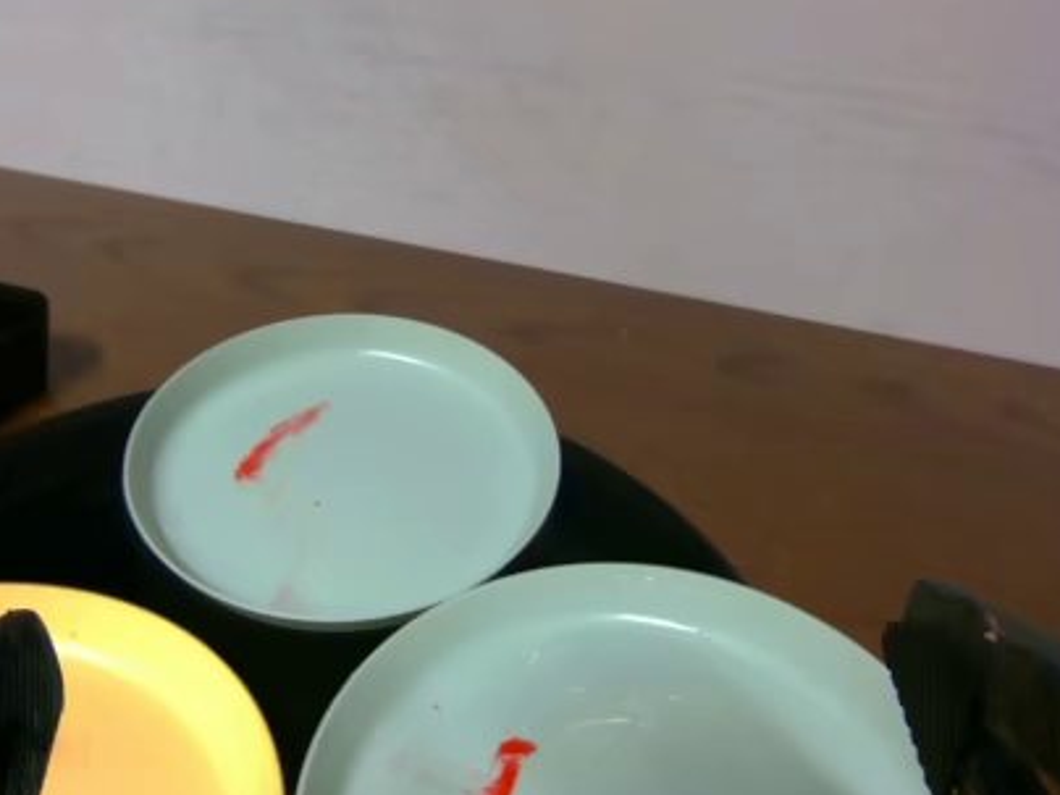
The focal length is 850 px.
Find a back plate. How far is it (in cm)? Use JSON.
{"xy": [342, 465], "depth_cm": 38.2}
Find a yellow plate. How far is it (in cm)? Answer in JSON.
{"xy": [158, 741], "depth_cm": 26.4}
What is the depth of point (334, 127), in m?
0.631
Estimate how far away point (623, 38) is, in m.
0.542
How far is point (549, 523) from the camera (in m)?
0.366
